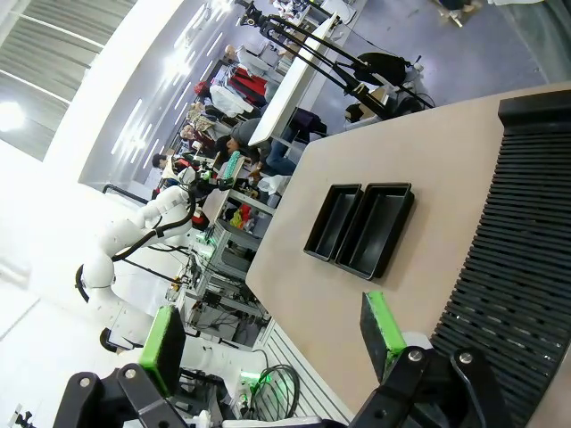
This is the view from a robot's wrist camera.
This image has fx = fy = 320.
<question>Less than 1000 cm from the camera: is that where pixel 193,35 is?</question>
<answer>Yes.</answer>
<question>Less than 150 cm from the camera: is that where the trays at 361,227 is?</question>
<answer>Yes.</answer>
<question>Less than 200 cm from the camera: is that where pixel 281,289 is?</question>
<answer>Yes.</answer>
